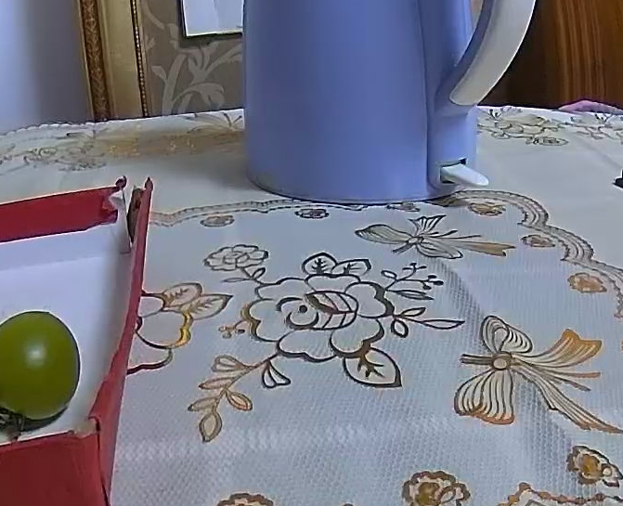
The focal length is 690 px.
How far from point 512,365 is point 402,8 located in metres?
0.21

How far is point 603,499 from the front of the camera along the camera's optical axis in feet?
0.57

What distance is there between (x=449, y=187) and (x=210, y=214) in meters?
0.14

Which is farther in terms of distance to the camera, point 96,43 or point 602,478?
point 96,43

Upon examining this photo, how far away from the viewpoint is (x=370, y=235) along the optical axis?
349 mm

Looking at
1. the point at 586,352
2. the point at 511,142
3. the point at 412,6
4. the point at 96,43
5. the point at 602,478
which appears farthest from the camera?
the point at 96,43

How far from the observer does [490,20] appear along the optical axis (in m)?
0.33

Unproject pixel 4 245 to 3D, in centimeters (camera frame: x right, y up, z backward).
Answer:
(-14.6, 0.8, -31.1)

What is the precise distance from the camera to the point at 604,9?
96.3cm

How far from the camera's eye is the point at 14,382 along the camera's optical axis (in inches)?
7.70

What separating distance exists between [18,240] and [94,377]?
0.11m

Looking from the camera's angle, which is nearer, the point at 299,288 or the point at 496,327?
the point at 496,327

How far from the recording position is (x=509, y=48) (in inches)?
13.51

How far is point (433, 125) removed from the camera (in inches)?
15.08

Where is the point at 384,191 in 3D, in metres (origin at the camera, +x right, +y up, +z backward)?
(0.041, 0.035, -0.393)

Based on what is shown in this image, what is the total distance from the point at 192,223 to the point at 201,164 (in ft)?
0.37

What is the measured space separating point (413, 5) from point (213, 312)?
204 millimetres

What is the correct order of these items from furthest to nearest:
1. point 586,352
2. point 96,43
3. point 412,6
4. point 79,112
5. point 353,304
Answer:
1. point 79,112
2. point 96,43
3. point 412,6
4. point 353,304
5. point 586,352

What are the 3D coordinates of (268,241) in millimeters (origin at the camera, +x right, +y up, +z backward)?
(-21, 6, -344)

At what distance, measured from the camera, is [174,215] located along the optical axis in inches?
15.23

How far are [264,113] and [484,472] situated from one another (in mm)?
275

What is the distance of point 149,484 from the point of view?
186mm

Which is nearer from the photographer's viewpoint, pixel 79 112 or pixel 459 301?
pixel 459 301
